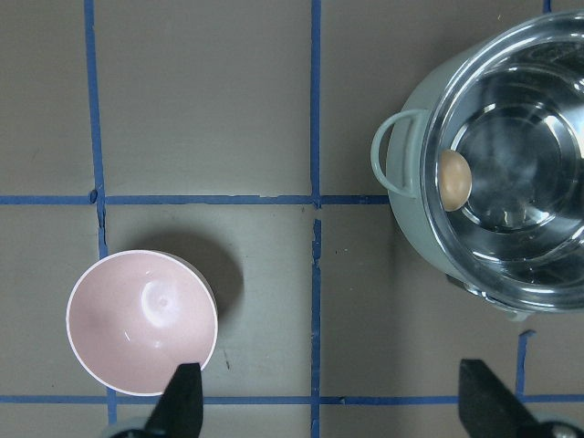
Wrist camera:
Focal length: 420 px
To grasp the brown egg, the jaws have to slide right.
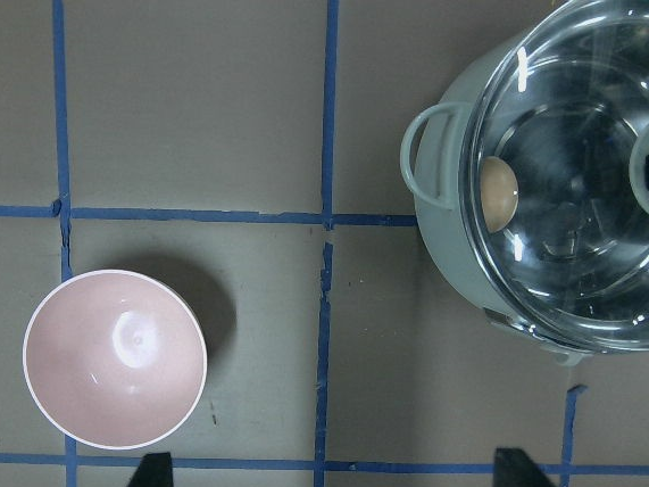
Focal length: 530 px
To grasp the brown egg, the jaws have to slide right.
